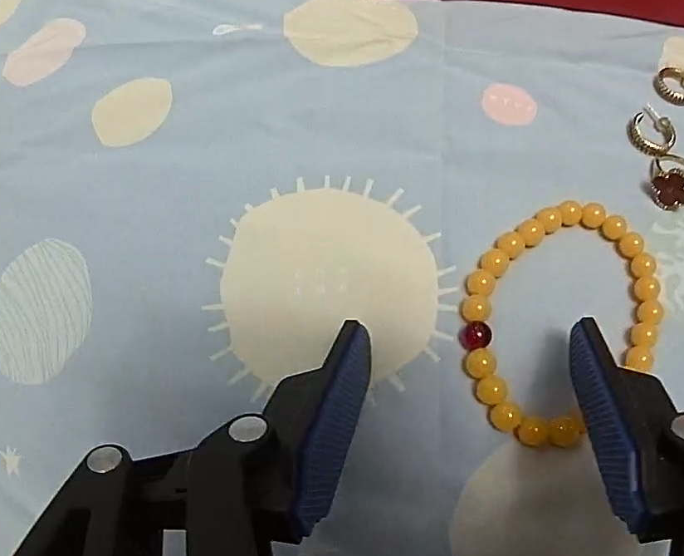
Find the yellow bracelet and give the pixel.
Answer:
(561,322)

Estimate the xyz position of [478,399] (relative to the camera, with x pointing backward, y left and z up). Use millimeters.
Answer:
(-122, -33, -31)

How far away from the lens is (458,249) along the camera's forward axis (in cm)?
13.9

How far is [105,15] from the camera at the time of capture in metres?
0.203

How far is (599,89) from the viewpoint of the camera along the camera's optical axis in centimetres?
15.8

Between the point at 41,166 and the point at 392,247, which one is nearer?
the point at 392,247

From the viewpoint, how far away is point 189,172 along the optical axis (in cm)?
16.0

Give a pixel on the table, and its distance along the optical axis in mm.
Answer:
[134,155], 165 mm

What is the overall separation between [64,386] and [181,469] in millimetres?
73

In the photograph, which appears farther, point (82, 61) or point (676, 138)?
point (82, 61)

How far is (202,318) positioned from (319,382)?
0.053 meters

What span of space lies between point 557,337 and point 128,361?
0.387 ft

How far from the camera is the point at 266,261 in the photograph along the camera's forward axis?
0.144 m

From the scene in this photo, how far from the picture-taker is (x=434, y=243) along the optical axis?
0.462 ft

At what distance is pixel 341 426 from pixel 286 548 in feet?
0.135

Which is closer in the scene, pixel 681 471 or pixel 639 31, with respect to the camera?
pixel 681 471

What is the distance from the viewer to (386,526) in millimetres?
113

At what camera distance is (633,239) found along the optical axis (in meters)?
0.130

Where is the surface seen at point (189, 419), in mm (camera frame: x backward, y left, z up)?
(-128, 41, -38)
